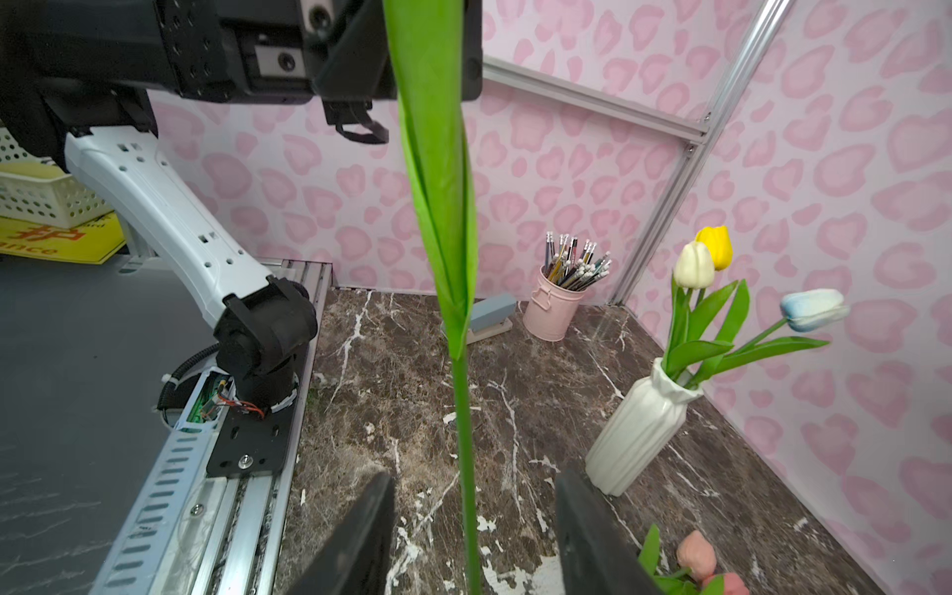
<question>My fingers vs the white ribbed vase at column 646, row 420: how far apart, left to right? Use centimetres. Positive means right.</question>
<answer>18.8</answer>
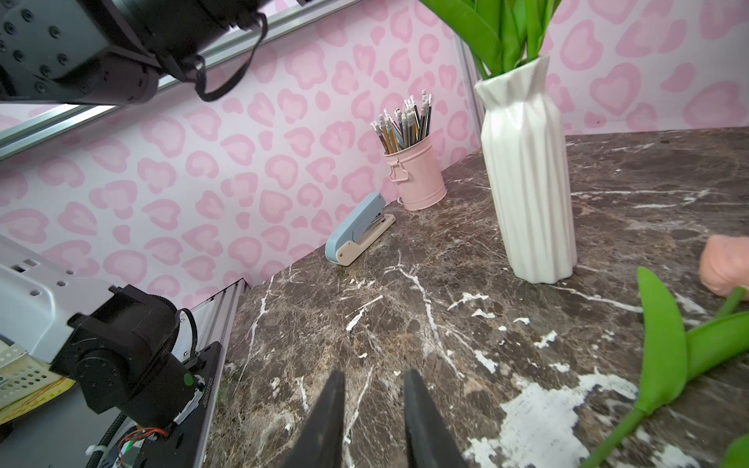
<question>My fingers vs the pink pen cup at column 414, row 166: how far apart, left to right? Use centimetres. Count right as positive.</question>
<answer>7.4</answer>
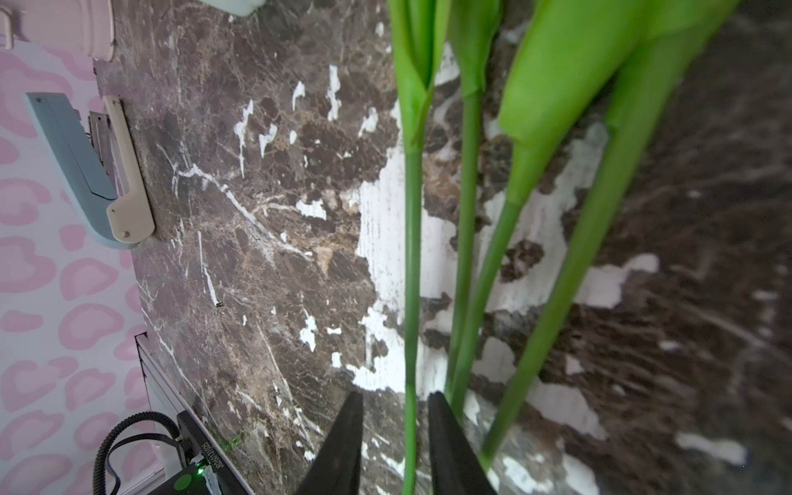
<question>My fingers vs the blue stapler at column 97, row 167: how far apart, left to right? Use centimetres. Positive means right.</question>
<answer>-30.0</answer>
